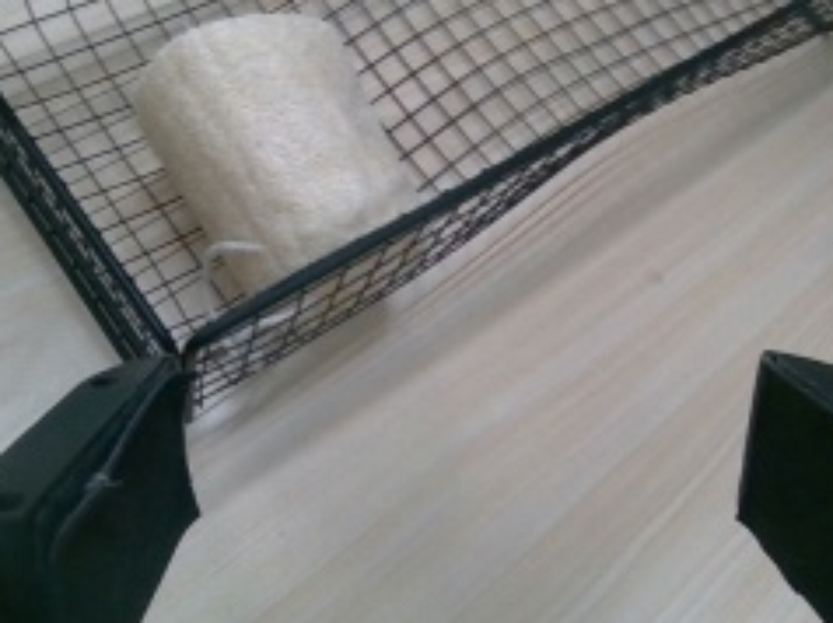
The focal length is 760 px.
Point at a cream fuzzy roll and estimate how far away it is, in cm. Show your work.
Location: (264, 134)
Endpoints: (176, 186), (358, 89)
Size in pixels = √((358 - 176)² + (186 - 89)²) = 206 px
True size ≈ 5.8 cm
Distance = focal length × true size / size in pixels = 760 × 5.8 / 206 = 21.4 cm
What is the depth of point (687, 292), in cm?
30.2
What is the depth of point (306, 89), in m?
0.205
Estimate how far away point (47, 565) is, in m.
0.064
